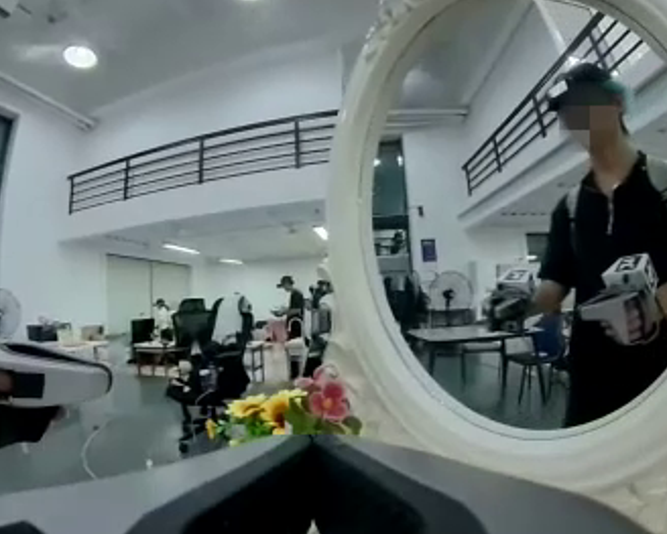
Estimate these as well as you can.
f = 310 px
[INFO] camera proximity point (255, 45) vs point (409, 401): point (409, 401)
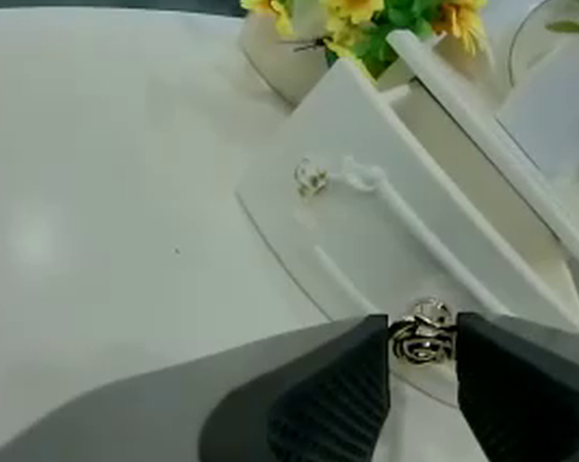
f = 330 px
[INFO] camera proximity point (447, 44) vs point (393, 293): point (393, 293)
